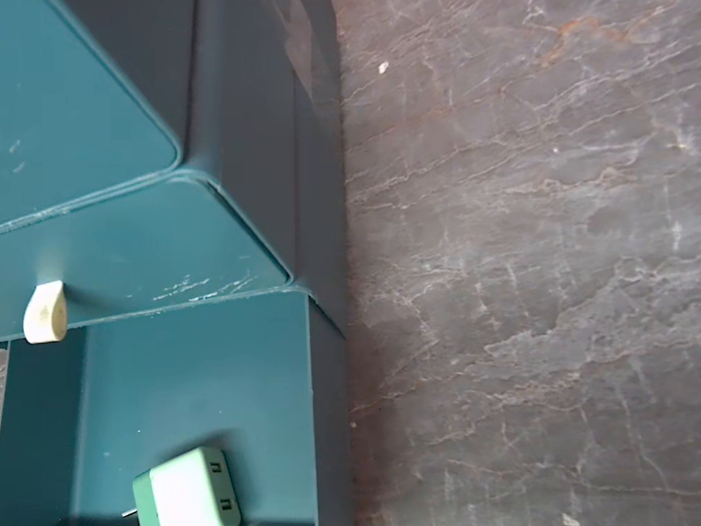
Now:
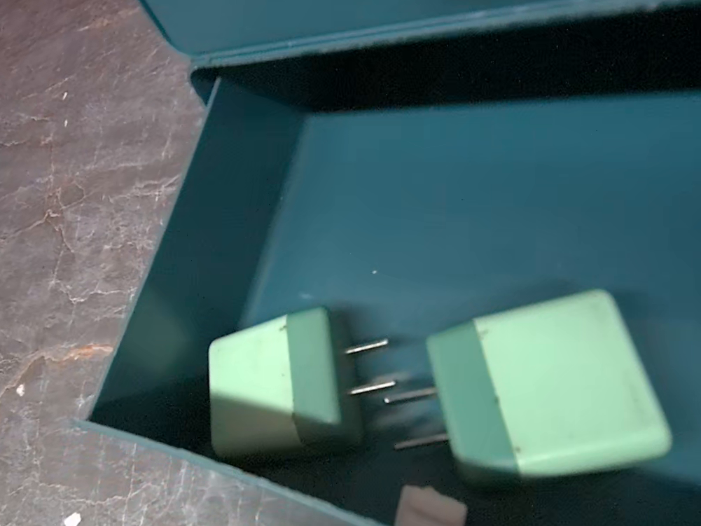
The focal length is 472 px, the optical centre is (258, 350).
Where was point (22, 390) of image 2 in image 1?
out of view
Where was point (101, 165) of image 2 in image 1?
out of view
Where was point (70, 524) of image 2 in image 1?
out of view
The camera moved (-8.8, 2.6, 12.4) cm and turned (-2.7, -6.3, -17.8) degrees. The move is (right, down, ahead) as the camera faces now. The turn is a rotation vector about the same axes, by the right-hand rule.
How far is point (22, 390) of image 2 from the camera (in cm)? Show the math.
In image 1: out of view, so can't triangulate
Depth ≈ 24.7 cm
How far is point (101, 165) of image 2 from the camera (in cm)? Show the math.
In image 1: out of view, so can't triangulate
Depth ≈ 28.7 cm
